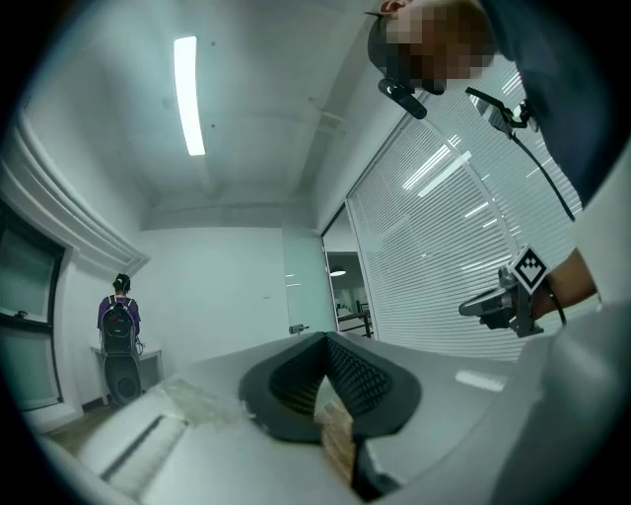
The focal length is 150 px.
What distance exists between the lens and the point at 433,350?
2.355 ft

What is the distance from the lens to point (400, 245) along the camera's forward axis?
1.023 metres

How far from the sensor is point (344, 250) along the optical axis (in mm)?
2779

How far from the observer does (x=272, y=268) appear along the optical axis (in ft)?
6.798

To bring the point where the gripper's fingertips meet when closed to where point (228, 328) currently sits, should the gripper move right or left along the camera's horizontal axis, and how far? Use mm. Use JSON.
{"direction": "left", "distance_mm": 1154}

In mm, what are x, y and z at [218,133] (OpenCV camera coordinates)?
(-1349, -1627, 1442)

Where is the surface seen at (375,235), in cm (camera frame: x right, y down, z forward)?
(50.0, -17.3, 127.3)

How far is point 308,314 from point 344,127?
91.60 inches

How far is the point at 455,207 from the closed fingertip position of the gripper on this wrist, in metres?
0.975

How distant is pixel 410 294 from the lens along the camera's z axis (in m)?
0.937

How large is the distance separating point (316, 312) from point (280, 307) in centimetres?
51.7

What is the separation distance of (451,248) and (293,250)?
1.514 m

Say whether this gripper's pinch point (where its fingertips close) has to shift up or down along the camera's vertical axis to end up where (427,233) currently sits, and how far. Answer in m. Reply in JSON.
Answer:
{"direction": "up", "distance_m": 0.189}

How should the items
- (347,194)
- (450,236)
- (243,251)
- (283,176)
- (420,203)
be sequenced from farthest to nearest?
(283,176) → (243,251) → (347,194) → (420,203) → (450,236)

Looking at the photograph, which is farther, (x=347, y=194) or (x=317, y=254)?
(x=317, y=254)

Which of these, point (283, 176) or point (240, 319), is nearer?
point (240, 319)

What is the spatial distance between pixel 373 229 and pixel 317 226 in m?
1.248

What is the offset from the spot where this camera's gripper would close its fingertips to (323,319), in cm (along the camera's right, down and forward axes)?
(5.6, 78.8, 173.7)

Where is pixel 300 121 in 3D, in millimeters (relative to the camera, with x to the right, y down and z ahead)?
(-248, -1758, 1576)

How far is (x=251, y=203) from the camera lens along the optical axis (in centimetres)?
241.4

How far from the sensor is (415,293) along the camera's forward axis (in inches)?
35.39

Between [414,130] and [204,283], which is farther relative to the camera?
[204,283]

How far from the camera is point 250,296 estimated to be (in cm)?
184.3

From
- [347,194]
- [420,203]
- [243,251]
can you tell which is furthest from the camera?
[243,251]

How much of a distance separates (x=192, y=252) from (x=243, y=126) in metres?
1.863

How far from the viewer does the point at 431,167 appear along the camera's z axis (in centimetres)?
73.7

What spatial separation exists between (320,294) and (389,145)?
6.073 feet
